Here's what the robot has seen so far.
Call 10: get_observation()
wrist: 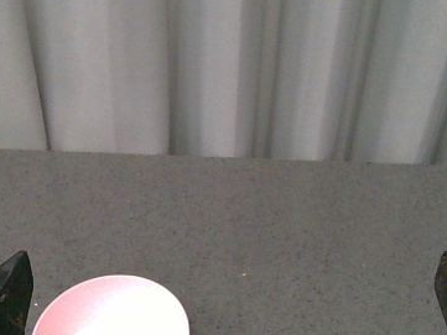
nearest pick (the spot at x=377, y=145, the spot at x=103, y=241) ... the spot at x=103, y=241
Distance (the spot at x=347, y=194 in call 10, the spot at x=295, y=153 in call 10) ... 0.124 m
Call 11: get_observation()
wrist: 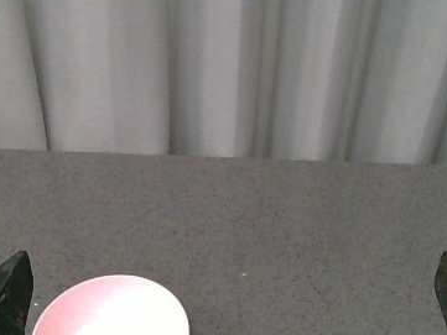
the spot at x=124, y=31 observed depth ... 0.596 m
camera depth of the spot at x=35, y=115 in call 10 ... 0.667 m
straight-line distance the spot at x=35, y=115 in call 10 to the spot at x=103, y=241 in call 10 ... 0.242 m
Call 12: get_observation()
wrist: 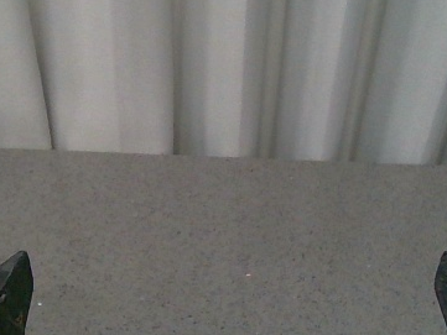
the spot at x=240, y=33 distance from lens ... 0.611 m
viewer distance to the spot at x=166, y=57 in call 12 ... 0.630 m
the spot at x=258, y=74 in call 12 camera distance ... 0.658 m
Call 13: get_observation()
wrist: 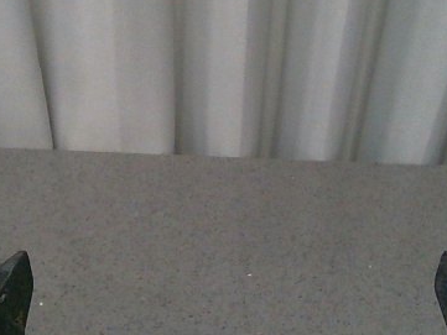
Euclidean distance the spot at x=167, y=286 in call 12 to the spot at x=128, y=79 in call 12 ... 0.285 m
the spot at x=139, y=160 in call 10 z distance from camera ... 0.676 m
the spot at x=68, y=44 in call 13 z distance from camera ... 0.613 m
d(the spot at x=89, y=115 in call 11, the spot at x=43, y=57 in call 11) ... 0.099 m
